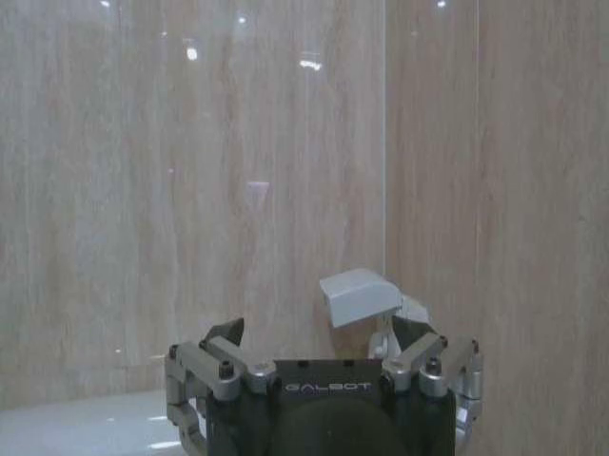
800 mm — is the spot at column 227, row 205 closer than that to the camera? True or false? true
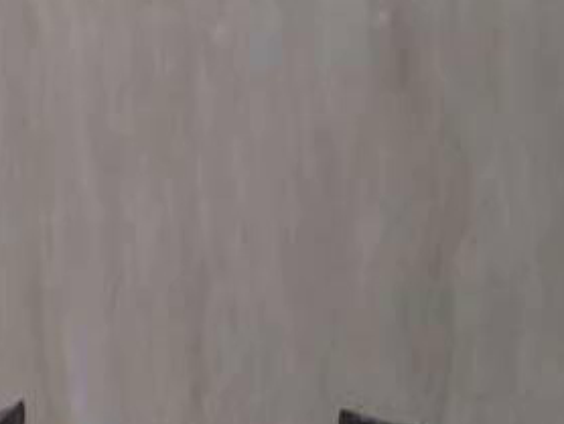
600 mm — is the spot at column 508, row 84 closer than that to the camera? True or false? true
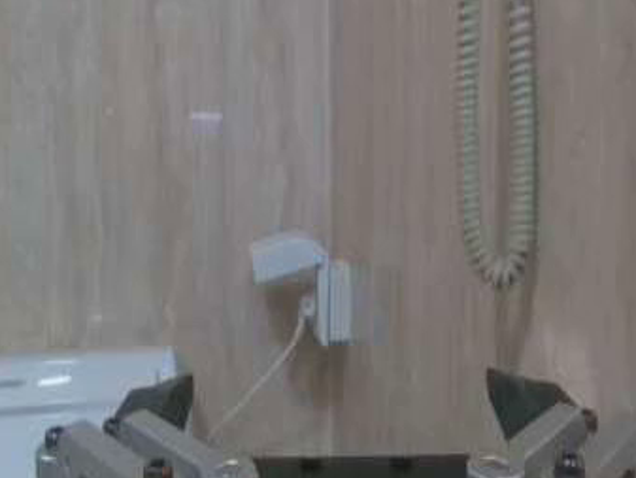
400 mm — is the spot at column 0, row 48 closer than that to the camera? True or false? false
